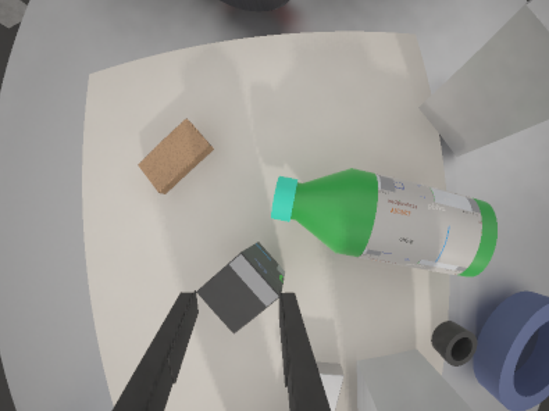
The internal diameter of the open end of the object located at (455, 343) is 2.1 cm.
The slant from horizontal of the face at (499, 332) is 90°.
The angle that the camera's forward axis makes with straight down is 5°.
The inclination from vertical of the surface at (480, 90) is 0°.
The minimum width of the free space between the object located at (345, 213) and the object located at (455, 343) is 4.4 cm.
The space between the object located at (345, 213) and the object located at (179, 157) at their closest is 6.2 cm.
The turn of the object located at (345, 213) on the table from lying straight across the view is 11°.
